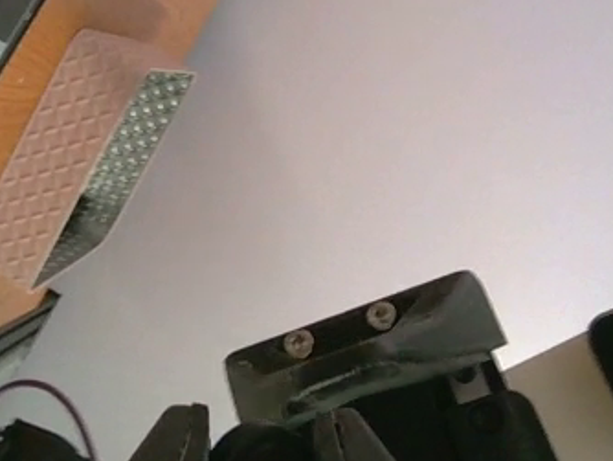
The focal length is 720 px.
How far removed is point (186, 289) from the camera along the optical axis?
832mm

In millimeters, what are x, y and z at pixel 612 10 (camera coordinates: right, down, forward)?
(346, -250, 824)

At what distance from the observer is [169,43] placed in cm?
65.3

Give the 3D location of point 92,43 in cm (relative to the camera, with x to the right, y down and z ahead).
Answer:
(-13.0, -11.4, 42.2)

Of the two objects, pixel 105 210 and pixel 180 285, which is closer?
pixel 105 210

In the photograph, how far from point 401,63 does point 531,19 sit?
0.16 metres

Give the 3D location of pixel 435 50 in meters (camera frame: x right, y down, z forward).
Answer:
(0.147, -0.205, 0.820)

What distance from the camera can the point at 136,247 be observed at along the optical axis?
2.703 feet

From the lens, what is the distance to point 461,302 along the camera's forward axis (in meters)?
0.17

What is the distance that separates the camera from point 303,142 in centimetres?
82.3

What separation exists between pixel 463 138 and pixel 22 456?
1.859 feet

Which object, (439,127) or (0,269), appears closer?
(0,269)

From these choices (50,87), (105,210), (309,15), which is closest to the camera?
(50,87)

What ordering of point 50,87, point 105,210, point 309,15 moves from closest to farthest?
point 50,87
point 105,210
point 309,15

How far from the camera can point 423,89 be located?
823 millimetres

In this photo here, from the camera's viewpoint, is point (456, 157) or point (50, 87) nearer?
point (50, 87)

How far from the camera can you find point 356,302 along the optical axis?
839mm

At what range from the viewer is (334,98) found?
820 millimetres

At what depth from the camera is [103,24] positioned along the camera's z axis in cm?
46.0

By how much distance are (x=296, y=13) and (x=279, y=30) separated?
0.087ft

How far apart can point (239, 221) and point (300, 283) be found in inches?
3.94

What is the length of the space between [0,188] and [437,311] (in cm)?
35.5

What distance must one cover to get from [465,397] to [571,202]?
0.71 m
